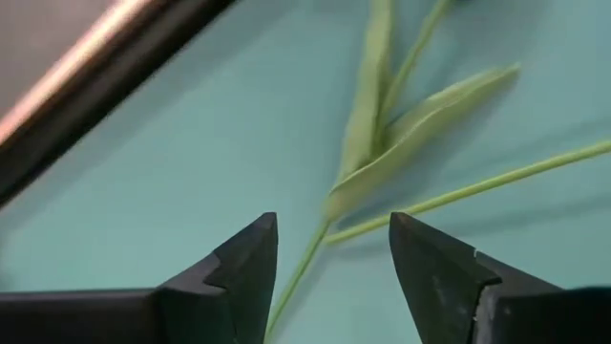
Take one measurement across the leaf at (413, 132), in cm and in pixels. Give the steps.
Actual size ≈ 9.5 cm
Endpoints: (326, 205), (489, 70)
Apparent size = sqrt((489 - 326)^2 + (205 - 70)^2) = 212 px
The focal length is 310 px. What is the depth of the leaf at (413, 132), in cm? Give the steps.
Distance from the camera = focal length * actual size / apparent size = 310 * 9.5 / 212 = 13.9 cm
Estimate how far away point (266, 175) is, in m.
0.165
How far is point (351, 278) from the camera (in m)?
0.162
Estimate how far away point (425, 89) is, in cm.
14.0
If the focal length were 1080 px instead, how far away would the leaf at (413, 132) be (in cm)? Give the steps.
Distance from the camera = focal length * actual size / apparent size = 1080 * 9.5 / 212 = 48.4 cm
